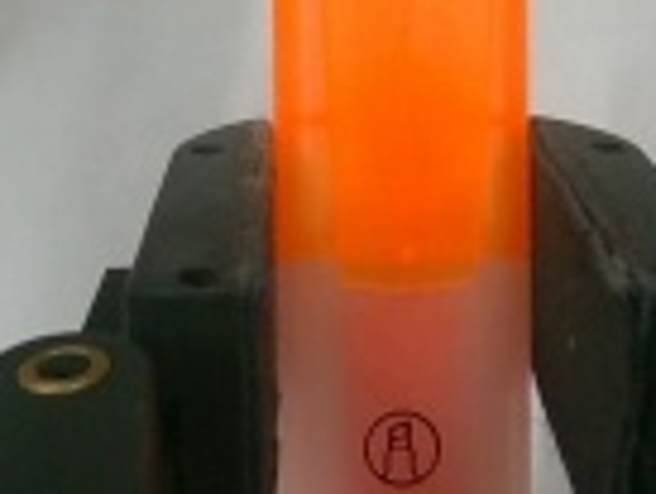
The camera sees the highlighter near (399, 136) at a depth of 10 cm.
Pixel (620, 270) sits 8 cm from the camera.
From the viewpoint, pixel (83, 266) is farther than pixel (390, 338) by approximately 8 cm.
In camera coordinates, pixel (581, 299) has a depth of 9 cm.
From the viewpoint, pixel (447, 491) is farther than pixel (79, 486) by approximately 3 cm.
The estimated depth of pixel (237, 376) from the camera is 8 cm.
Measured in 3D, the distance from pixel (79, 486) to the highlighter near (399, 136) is 5 cm.
